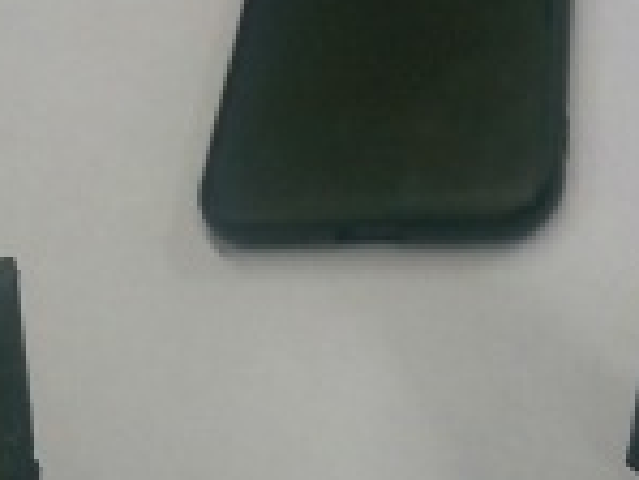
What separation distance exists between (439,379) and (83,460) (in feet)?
0.25

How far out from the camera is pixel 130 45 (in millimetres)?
252

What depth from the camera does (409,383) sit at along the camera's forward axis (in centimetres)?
17.9

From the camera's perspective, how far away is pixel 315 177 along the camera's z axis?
0.20m

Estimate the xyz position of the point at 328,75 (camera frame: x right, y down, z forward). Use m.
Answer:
(0.002, -0.036, 0.214)

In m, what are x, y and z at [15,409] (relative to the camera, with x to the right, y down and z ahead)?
(-0.032, 0.018, 0.096)

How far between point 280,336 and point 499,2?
0.286 ft

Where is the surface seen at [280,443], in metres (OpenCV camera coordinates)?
(-0.008, 0.040, 0.180)

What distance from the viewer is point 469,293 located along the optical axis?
186 mm

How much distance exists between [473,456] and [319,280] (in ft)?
0.17

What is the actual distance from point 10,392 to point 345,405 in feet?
0.31

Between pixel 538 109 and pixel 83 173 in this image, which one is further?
pixel 83 173

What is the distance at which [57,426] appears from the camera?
19.7cm

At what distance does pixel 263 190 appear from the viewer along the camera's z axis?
7.99 inches

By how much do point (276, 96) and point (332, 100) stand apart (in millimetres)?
14

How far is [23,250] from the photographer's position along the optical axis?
22.6 centimetres

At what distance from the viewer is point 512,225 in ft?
0.62

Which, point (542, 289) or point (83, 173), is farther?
point (83, 173)

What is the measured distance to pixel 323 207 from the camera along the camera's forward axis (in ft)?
0.64

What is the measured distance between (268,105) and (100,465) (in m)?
0.09
